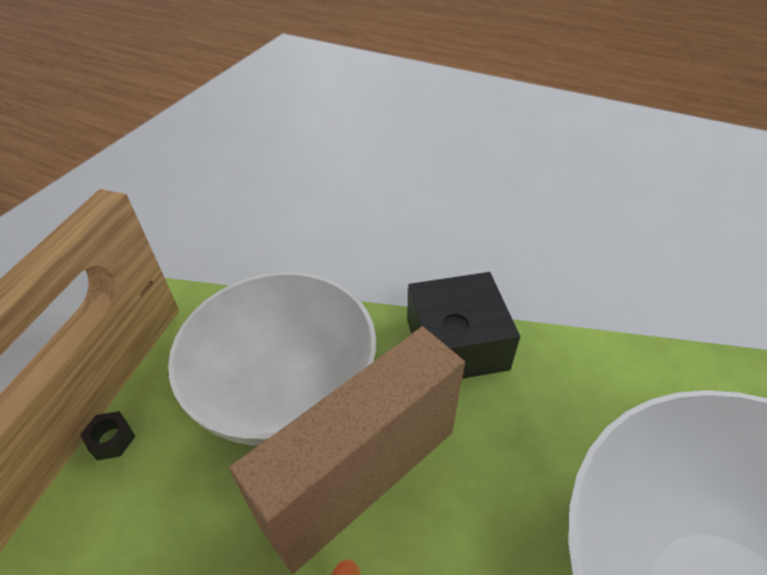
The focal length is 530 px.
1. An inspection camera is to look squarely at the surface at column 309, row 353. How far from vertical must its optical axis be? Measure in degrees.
3°
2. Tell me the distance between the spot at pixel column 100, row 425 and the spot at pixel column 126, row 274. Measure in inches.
4 inches
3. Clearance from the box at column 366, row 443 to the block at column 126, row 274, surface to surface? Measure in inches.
5 inches
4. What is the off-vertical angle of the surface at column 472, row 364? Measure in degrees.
0°
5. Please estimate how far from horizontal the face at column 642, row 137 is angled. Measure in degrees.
0°
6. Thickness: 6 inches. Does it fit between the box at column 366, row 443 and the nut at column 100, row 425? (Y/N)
N
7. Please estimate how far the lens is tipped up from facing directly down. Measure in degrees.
43°
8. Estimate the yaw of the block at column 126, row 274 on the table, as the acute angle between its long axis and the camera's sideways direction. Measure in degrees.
73°
